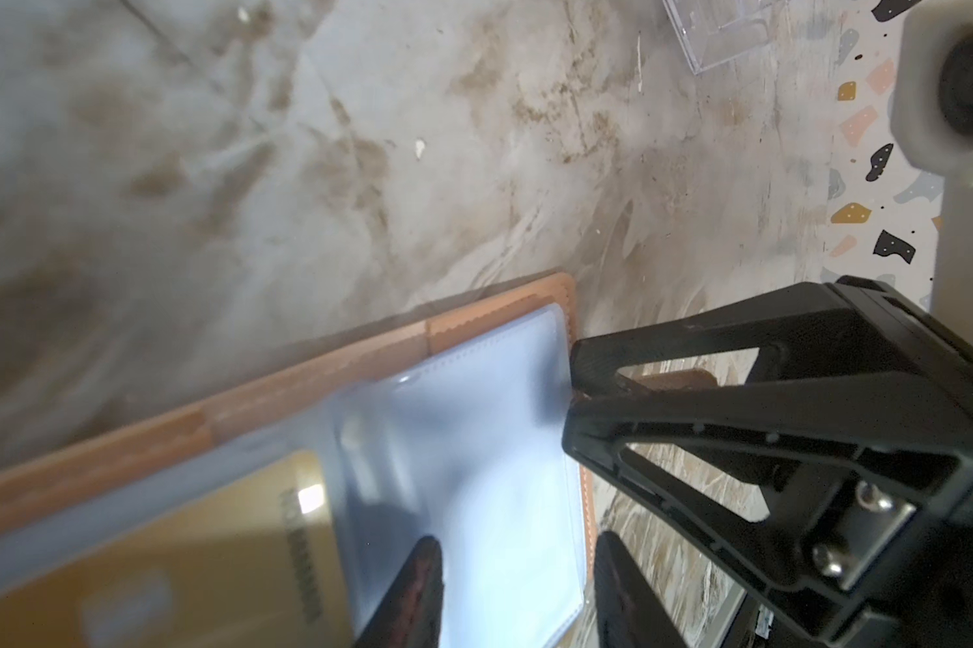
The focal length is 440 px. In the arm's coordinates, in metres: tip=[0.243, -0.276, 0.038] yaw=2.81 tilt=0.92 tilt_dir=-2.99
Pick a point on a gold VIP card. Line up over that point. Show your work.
Gold VIP card: at (211, 595)
Spot straight below the gripper: (457, 523)
Error right in the picture ≈ -0.051 m
Error up in the picture ≈ 0.010 m, after correcting for the viewing angle (in raw pixels, the point is below the landing spot)
Picture right, in the arm's axes = (cos(yaw), sin(yaw)) = (cos(2.81), sin(2.81)) = (-0.946, 0.326)
Picture up, in the arm's axes = (-sin(yaw), cos(yaw)) = (-0.326, -0.946)
Move = error right × picture right + error up × picture up = -0.051 × (-0.946, 0.326) + 0.010 × (-0.326, -0.946) = (0.045, -0.026) m
Goal = tip + move = (0.243, -0.276) + (0.045, -0.026) = (0.288, -0.302) m
Distance to move = √(0.045² + (-0.026)²) = 0.052 m
Lined up before the move (within 0.02 m)? 0.052 ≥ 0.02, so no
